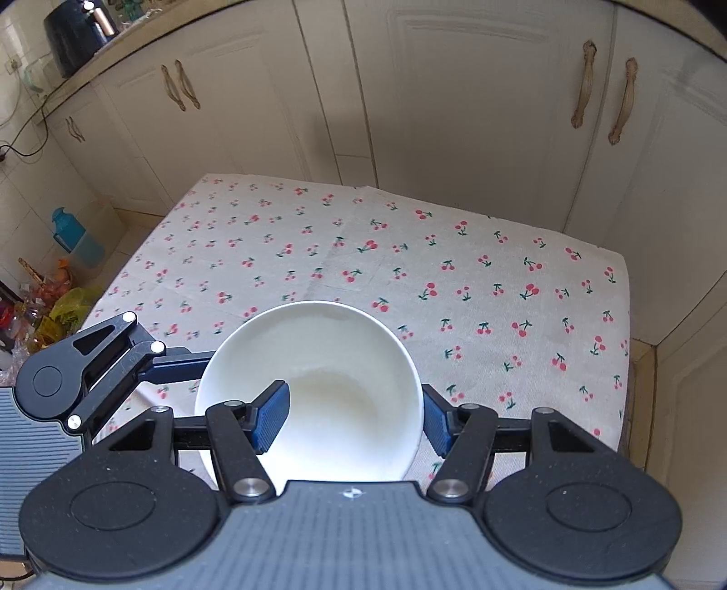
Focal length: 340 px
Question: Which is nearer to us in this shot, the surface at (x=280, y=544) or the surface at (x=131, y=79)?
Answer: The surface at (x=280, y=544)

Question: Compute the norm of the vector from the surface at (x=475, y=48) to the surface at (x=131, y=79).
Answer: ~830 mm

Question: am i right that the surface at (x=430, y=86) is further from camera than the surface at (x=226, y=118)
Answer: No

